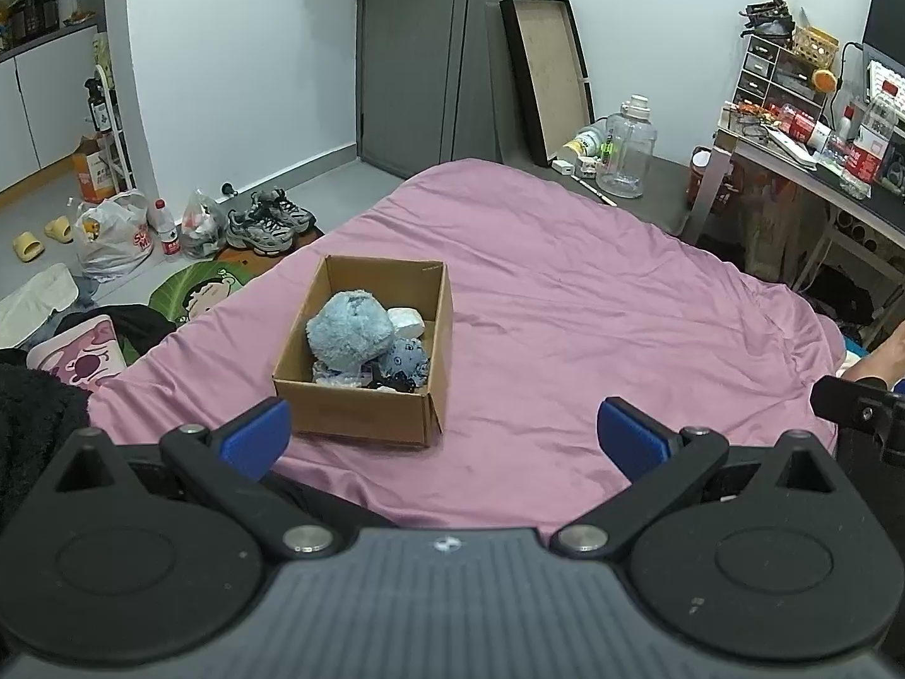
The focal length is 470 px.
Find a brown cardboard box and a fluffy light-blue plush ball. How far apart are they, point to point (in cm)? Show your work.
Brown cardboard box: pixel (322, 410), depth ≈ 44.1 cm
Fluffy light-blue plush ball: pixel (350, 330), depth ≈ 47.1 cm
Gap across the image ≈ 8.0 cm
Depth gap = 47.1 - 44.1 = 3.0 cm
Distance = √(gap across the image² + depth gap²) = √(8.0² + 3.0²) = 8.5 cm
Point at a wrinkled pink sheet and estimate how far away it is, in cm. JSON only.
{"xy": [578, 305], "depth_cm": 65.9}
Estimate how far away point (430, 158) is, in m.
1.790
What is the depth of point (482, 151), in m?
1.619
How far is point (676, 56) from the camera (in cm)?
105.2
